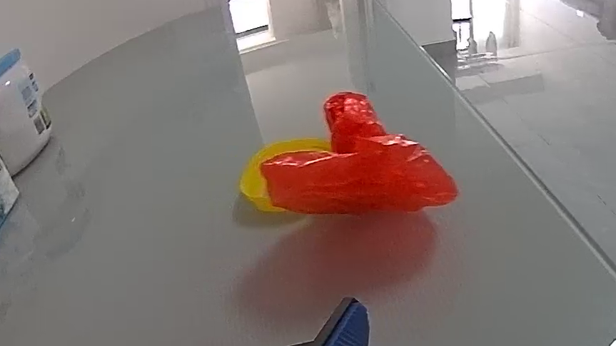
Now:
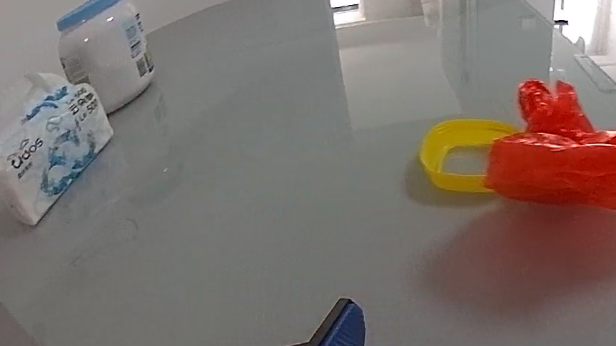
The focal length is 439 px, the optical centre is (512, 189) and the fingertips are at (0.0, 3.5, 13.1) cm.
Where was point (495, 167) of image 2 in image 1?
[270, 187]
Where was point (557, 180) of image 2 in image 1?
[316, 193]
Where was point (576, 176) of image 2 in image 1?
[323, 188]
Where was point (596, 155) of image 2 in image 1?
[332, 167]
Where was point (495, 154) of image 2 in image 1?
[266, 176]
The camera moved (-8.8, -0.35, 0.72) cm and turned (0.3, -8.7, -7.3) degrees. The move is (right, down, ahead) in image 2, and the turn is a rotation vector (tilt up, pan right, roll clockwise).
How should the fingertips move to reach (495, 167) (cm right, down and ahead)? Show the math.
Match in image 1: (270, 187)
Lens distortion: too large to triangulate
Depth by eye ≈ 21.8 cm
Right of the camera = (x - centre x) × depth / focal length = (495 - 512) × 21.8 / 439 = -0.8 cm
Down from the camera = (y - centre y) × depth / focal length = (167 - 189) × 21.8 / 439 = -1.1 cm
From the fingertips = (right, down, depth) - fingertips = (-0.8, -1.1, 21.8) - (0.0, 3.5, 13.1) = (-0.8, -4.6, 8.7) cm
Between the fingers? no
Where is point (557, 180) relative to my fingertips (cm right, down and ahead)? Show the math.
Match in image 1: (316, 193)
Lens distortion: too large to triangulate
Depth by eye ≈ 21.6 cm
Right of the camera = (x - centre x) × depth / focal length = (557 - 512) × 21.6 / 439 = 2.2 cm
Down from the camera = (y - centre y) × depth / focal length = (180 - 189) × 21.6 / 439 = -0.4 cm
From the fingertips = (right, down, depth) - fingertips = (2.2, -0.4, 21.6) - (0.0, 3.5, 13.1) = (2.2, -3.9, 8.5) cm
Between the fingers? no
